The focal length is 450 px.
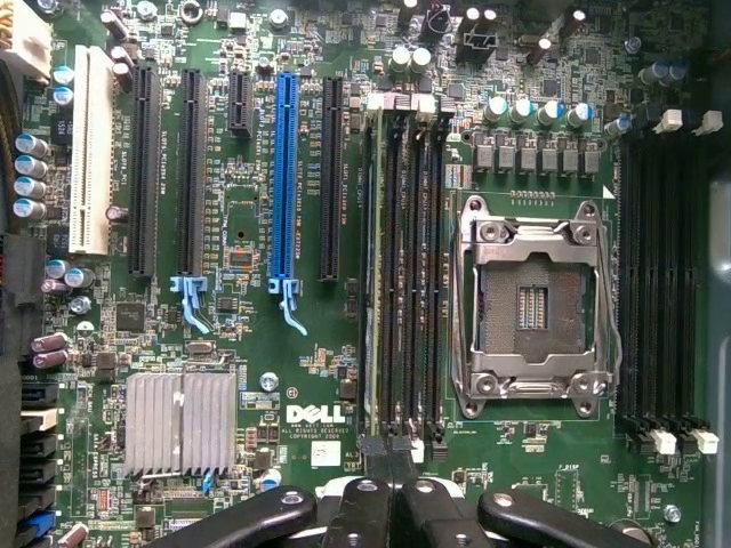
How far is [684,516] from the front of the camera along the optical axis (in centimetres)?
22.0

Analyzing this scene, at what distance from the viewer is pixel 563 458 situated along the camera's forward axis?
214 millimetres

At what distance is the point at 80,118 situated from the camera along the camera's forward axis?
0.604ft

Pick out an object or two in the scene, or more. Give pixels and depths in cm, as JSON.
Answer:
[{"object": "ram", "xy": [372, 263], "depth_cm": 20.3}]

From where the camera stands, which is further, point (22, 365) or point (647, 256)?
point (647, 256)

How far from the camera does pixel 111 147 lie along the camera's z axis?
196 millimetres

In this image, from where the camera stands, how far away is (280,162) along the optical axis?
0.197 meters

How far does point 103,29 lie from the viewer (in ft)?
0.652

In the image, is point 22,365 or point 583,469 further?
point 583,469

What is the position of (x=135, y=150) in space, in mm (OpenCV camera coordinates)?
(-98, -55, 191)

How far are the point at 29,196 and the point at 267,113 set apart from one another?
108mm

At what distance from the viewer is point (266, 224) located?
20.4 cm

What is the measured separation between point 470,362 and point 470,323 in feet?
0.059

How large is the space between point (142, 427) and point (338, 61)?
0.608 ft

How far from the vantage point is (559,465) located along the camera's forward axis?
0.214 m

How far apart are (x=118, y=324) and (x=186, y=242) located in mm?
48

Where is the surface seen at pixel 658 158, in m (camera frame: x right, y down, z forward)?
(0.142, -0.059, 0.216)
